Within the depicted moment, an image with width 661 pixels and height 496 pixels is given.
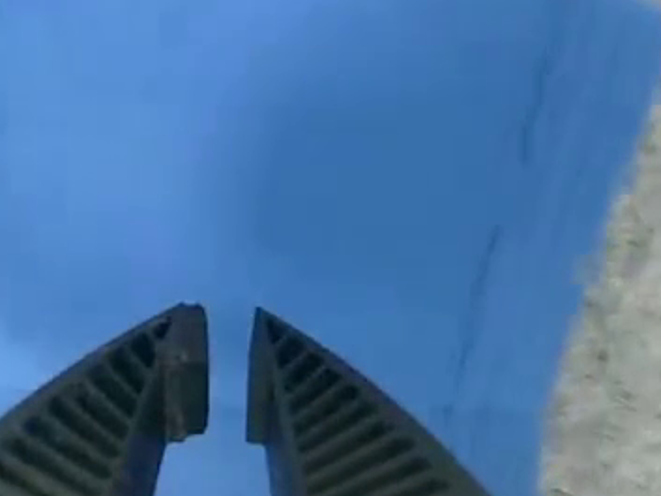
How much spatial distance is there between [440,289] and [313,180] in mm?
33

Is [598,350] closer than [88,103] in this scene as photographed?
No

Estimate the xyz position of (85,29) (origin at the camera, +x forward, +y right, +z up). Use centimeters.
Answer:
(14.2, -4.2, 3.8)

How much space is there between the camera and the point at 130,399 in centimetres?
11.0

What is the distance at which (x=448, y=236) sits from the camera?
0.161 metres

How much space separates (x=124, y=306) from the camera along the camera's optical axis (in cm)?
15.4

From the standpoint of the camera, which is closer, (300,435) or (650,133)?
(300,435)

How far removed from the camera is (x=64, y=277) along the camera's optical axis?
0.151 meters

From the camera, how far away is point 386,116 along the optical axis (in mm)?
154

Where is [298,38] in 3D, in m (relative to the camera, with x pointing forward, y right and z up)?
(0.148, -0.006, 0.037)

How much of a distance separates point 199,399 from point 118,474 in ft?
0.094

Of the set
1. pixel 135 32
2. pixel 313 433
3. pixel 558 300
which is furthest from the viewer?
pixel 558 300

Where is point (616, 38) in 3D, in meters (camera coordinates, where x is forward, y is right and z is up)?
(0.157, 0.052, 0.038)

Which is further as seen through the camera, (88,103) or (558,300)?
(558,300)

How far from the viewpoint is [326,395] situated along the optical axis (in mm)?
111

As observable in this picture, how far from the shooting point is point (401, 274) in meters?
0.162

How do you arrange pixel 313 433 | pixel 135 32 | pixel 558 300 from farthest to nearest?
1. pixel 558 300
2. pixel 135 32
3. pixel 313 433

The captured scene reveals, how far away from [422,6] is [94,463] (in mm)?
97

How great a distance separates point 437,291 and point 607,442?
49mm

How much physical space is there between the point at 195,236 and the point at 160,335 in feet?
0.107

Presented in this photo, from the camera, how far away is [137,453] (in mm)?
105

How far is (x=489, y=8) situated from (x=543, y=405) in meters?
0.078

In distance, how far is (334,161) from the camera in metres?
0.154
